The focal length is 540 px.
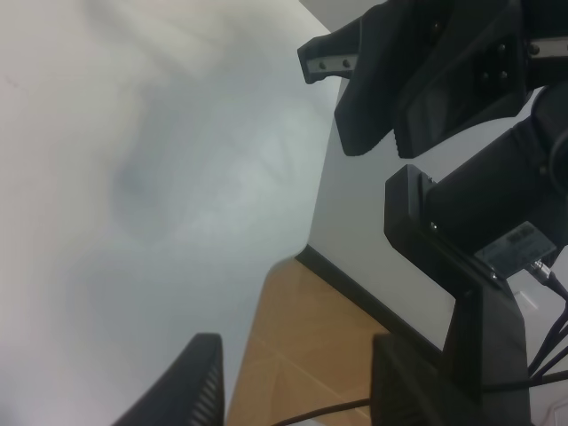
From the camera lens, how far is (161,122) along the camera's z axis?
0.305 m

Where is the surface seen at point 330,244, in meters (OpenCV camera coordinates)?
(0.107, 0.075, 1.211)

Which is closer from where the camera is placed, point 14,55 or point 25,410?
point 25,410

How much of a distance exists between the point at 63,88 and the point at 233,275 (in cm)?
12.6

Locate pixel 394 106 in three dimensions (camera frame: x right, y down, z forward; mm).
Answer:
(41, -39, 201)

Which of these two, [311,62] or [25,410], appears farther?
[311,62]

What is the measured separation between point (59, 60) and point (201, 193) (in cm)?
9.8

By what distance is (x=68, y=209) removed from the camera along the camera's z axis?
237 millimetres

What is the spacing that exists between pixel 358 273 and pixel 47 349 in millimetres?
1122

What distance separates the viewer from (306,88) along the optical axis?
17.57 inches

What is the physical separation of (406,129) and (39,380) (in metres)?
0.160

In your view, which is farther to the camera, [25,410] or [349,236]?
[349,236]

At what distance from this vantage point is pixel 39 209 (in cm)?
22.8

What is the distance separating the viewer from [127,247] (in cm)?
24.8

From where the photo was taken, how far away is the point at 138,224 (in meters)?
0.258

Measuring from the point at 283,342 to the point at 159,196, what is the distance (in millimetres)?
892

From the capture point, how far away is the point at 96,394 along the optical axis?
204 mm

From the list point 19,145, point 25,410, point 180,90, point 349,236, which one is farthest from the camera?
point 349,236

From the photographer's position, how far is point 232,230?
302 millimetres

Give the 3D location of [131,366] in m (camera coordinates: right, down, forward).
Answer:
(-0.061, 0.063, 0.220)

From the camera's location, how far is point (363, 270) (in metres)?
1.271

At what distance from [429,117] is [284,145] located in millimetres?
183

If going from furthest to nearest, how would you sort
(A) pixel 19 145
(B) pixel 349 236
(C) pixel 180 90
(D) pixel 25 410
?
(B) pixel 349 236 > (C) pixel 180 90 > (A) pixel 19 145 > (D) pixel 25 410
